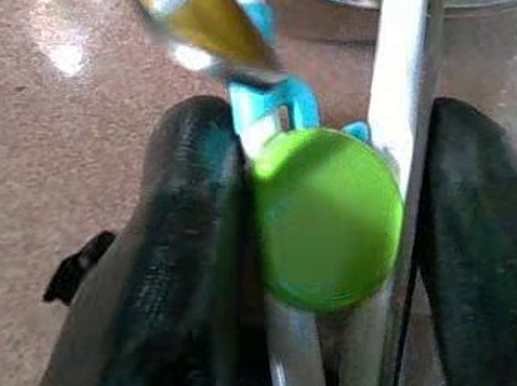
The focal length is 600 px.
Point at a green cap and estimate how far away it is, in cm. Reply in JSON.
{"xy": [323, 219], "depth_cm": 8.0}
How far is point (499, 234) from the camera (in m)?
0.067
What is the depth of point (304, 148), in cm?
8.2
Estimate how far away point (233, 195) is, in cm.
7.8
